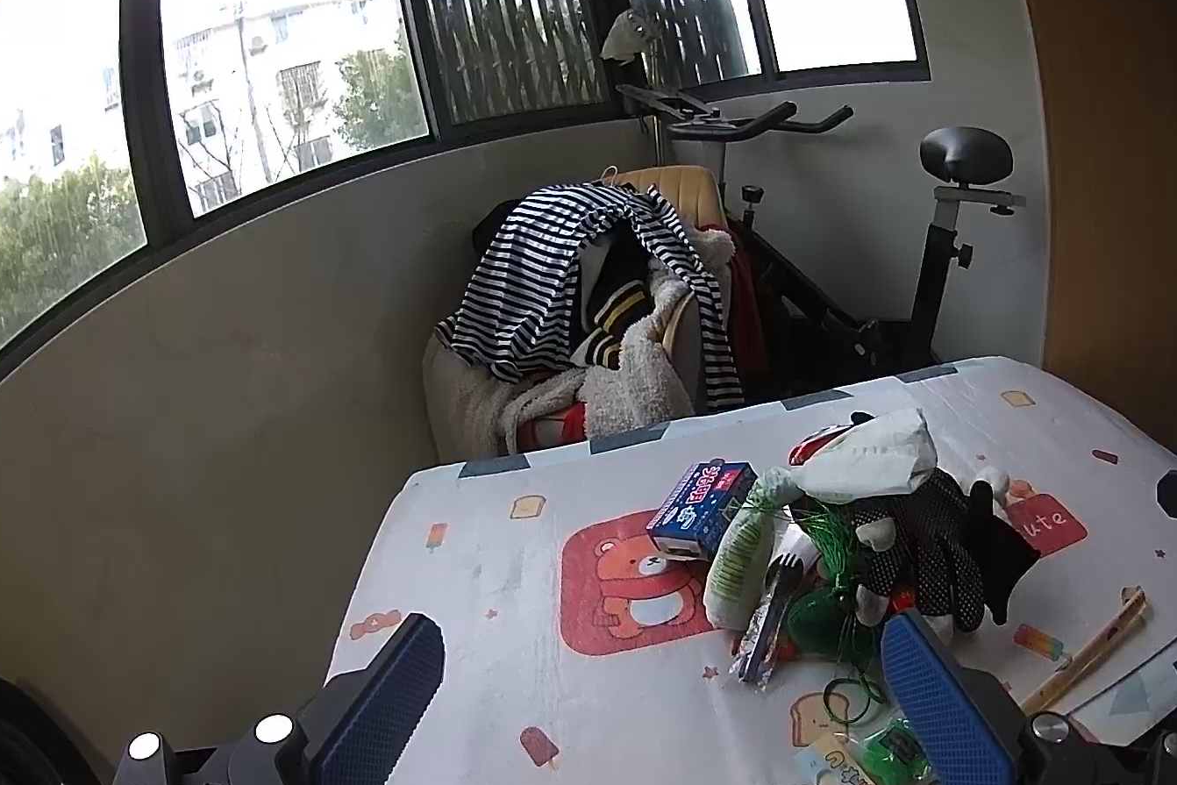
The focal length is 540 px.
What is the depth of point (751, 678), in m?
0.366
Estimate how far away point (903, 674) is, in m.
0.098
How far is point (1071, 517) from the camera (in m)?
0.410
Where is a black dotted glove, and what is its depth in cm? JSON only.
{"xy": [934, 544], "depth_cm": 33.3}
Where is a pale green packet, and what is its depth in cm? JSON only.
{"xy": [737, 566], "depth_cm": 39.2}
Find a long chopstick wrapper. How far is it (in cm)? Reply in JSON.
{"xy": [1087, 658], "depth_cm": 28.3}
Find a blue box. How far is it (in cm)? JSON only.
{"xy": [702, 500], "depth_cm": 46.7}
